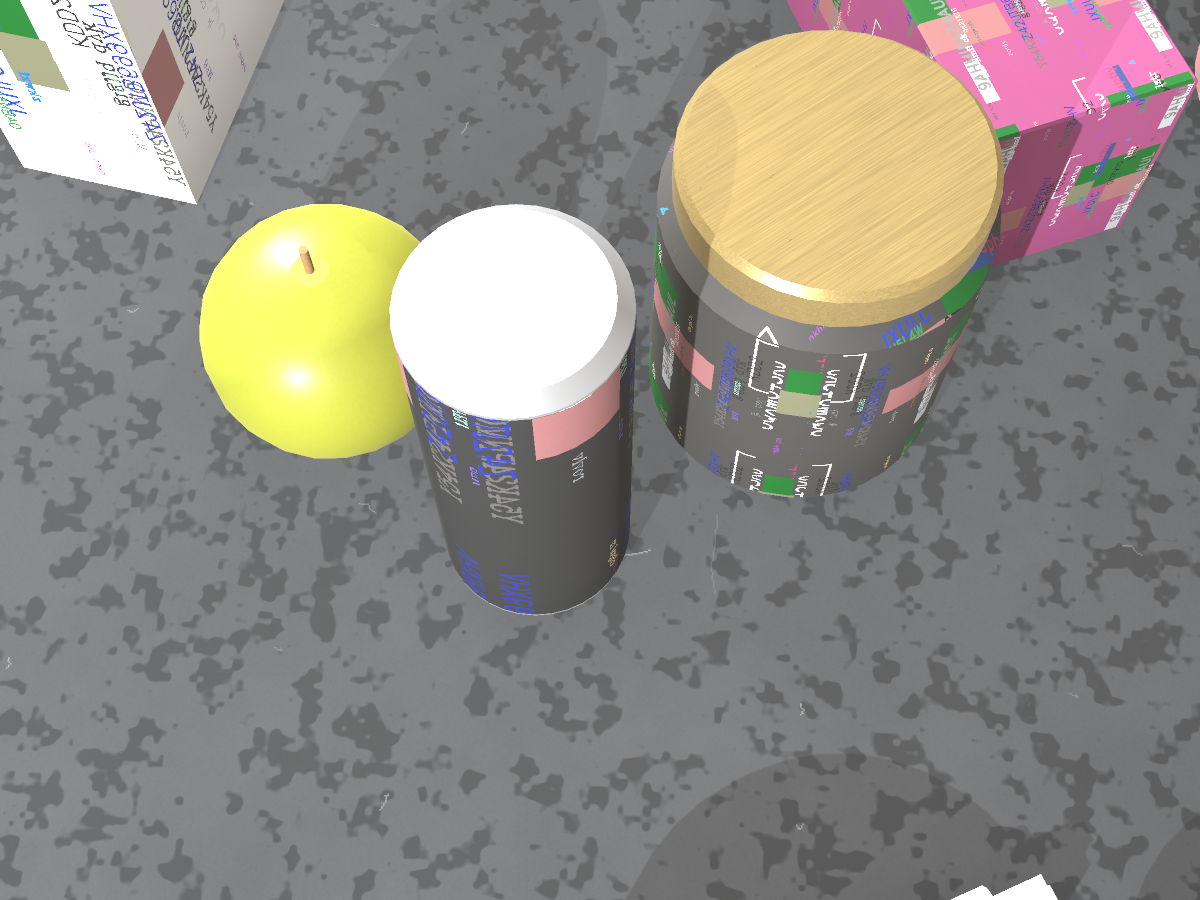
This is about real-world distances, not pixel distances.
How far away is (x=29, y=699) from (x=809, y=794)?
0.711 ft

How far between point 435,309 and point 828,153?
0.107 meters

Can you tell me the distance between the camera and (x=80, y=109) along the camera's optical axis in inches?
18.28

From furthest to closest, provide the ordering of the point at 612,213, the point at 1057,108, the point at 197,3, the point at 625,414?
1. the point at 612,213
2. the point at 197,3
3. the point at 1057,108
4. the point at 625,414

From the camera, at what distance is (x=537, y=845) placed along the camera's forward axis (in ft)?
1.355

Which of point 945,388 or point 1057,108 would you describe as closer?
point 1057,108

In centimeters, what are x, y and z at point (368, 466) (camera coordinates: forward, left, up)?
(46.0, 6.9, -0.5)

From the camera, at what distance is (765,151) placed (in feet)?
1.214

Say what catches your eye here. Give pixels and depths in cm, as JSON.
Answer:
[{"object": "jar", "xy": [818, 258], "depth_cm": 35.8}]

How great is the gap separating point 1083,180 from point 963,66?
0.057 metres

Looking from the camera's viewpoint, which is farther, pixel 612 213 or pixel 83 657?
pixel 612 213

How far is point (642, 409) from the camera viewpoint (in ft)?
1.534

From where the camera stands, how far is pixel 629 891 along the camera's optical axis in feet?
1.338

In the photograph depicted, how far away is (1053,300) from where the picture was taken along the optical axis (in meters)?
0.483

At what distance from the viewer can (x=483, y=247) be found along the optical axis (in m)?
0.335

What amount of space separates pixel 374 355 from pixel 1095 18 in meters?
0.223

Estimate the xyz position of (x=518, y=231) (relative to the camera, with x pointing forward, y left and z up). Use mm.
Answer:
(336, 18, 47)

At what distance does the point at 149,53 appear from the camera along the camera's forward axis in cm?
44.2
